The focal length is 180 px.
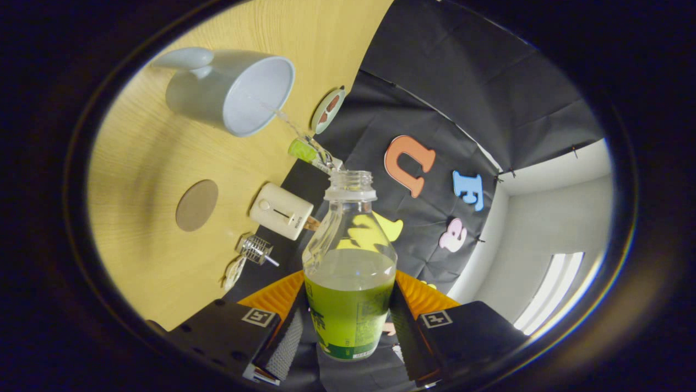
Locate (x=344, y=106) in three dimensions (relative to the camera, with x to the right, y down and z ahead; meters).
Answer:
(-0.018, -0.502, 0.767)

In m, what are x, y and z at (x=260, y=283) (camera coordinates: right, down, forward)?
(-0.450, 0.506, 0.712)

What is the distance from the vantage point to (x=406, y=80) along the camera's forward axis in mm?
719

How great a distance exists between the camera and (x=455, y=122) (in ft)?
2.791

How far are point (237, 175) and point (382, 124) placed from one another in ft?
2.400

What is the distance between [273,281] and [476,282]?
1.695 meters

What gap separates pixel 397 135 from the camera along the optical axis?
0.840 meters

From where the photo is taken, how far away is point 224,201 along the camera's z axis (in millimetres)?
346

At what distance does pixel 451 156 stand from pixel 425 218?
1.535 ft

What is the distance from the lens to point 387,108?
2.659ft

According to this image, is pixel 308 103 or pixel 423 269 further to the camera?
pixel 423 269

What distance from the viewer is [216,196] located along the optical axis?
0.303m

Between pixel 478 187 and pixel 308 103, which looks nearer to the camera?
pixel 308 103

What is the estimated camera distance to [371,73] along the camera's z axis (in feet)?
2.540

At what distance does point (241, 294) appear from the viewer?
0.683m

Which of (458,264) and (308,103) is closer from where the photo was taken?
(308,103)

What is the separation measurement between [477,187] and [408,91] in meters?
0.853
